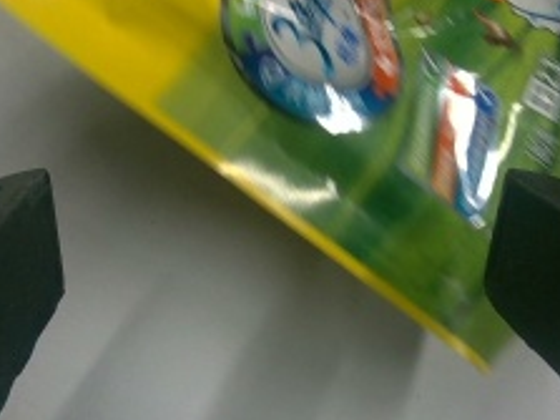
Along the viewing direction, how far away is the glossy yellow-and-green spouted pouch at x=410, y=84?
Estimated at 107 mm.
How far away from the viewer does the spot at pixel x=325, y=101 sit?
The spot at pixel x=325, y=101 sits about 99 mm away.
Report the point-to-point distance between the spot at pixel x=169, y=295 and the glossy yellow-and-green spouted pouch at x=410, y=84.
Approximately 75 mm.
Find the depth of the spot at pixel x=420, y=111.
The camera is 106 mm from the spot at pixel x=420, y=111.
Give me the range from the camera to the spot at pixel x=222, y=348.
Depth: 132 mm.
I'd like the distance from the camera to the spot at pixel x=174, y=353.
It's about 127 mm away.
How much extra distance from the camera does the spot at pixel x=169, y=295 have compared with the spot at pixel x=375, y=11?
26 mm, approximately.
